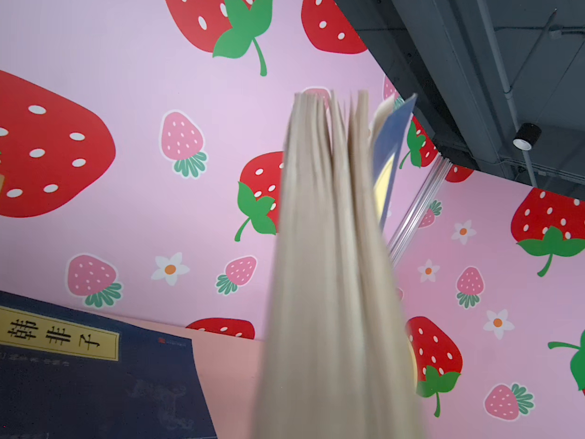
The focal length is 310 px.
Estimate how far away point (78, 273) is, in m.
0.488
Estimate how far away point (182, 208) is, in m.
0.542
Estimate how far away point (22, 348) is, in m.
0.231
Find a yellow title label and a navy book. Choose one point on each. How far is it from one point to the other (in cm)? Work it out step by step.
Yellow title label: pixel (11, 327), depth ≈ 23.4 cm
Navy book: pixel (45, 389), depth ≈ 22.0 cm
Gap across the image ≈ 5.4 cm
Depth gap = 23.4 − 22.0 = 1.4 cm
Distance = √(gap across the image² + depth gap²) = √(5.4² + 1.4²) = 5.6 cm
